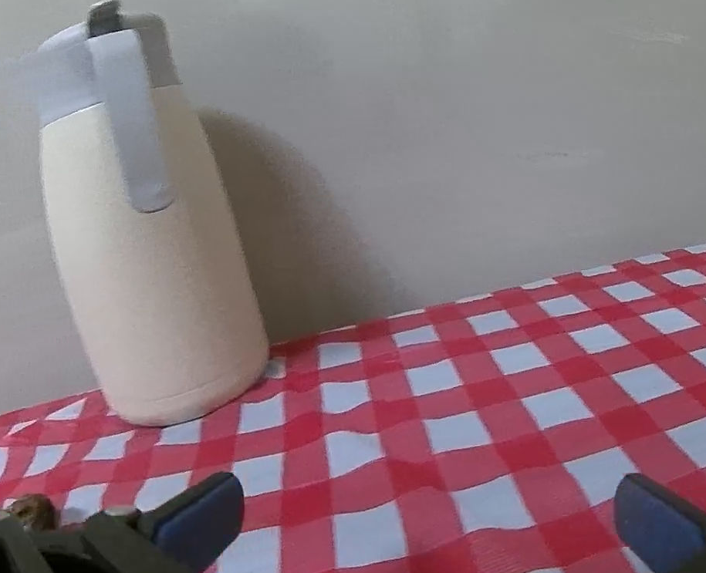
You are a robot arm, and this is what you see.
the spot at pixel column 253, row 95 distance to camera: 441 millimetres
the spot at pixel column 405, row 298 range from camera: 497 millimetres
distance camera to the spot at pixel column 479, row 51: 443 millimetres
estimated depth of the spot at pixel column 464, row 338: 391 millimetres
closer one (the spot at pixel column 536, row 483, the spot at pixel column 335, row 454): The spot at pixel column 536, row 483
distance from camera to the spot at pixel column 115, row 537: 79 millimetres
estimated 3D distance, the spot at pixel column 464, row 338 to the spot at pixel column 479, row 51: 240 millimetres
